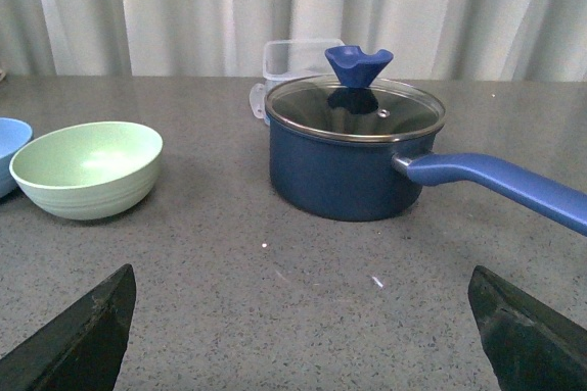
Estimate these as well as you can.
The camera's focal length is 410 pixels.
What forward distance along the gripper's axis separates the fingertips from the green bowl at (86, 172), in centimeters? 30.8
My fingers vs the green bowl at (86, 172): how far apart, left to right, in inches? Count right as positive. -7.7
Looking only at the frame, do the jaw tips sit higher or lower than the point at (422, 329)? higher
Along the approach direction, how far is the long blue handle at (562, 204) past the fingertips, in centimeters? 12.3
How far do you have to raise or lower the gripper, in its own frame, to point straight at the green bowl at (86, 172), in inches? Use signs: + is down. +5.4
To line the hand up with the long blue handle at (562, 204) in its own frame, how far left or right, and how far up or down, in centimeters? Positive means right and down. +16.8, +5.8
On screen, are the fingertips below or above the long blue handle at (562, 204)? below
